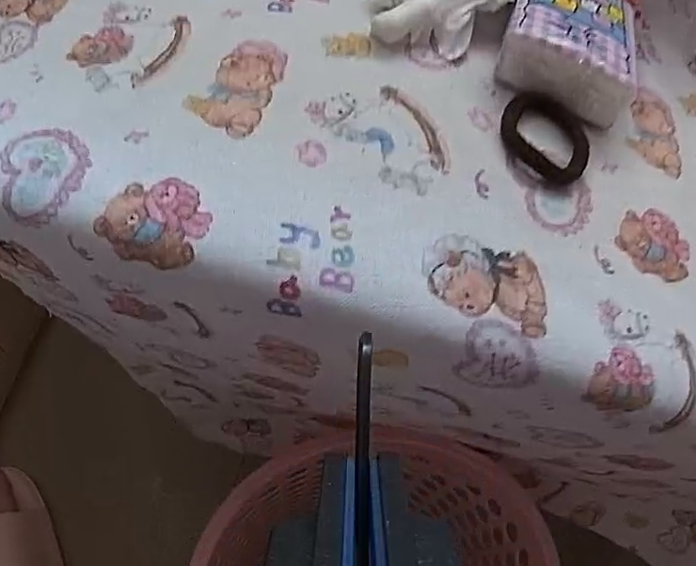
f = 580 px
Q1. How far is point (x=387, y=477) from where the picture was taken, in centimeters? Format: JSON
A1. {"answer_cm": 10}

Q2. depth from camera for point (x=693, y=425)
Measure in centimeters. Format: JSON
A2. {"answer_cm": 16}

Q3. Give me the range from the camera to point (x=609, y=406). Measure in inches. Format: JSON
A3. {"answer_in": 6}

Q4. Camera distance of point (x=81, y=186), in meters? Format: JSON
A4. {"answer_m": 0.16}

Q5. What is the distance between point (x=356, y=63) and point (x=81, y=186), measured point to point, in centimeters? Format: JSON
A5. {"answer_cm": 10}

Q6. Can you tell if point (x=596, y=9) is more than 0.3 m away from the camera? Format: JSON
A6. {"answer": false}

